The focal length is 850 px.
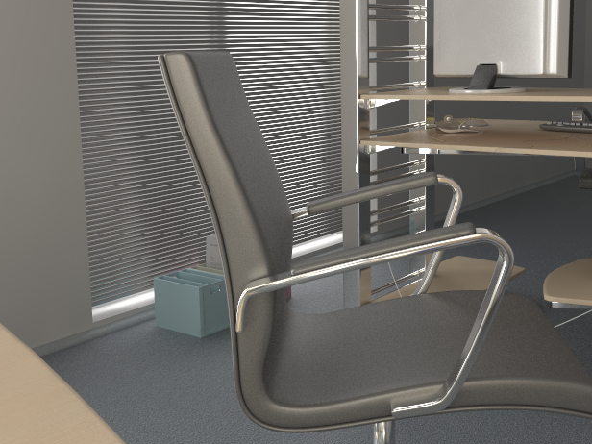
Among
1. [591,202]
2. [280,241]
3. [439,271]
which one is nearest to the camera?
[280,241]

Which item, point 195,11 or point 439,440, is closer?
point 439,440

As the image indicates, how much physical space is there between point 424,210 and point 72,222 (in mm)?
1361

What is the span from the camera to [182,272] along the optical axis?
133 inches

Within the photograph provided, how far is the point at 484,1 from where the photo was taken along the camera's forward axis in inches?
110

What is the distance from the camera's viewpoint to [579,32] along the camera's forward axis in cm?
684

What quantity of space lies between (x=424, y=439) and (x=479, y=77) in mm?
1191

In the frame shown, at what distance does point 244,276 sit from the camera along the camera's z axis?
130 cm

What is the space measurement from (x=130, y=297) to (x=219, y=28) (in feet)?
4.02

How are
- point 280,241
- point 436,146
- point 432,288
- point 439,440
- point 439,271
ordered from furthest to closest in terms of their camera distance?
point 439,271 > point 432,288 > point 436,146 > point 439,440 > point 280,241

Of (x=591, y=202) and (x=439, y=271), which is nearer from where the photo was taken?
(x=439, y=271)

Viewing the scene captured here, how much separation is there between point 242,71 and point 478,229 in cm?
273

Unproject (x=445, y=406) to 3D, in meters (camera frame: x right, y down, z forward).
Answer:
(0.22, 0.27, 1.29)

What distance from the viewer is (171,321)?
327cm

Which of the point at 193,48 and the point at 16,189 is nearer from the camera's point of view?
the point at 16,189

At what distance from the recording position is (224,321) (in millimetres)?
3278

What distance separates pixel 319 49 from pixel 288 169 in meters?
0.64

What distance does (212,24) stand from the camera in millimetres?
3650

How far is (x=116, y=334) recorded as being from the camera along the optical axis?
10.6ft

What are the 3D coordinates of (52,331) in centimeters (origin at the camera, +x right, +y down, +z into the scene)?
(-89, 40, 306)

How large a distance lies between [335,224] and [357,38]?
1.77m

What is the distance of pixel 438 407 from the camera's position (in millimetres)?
1289

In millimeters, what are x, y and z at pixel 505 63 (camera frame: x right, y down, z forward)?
(671, -510, 2779)
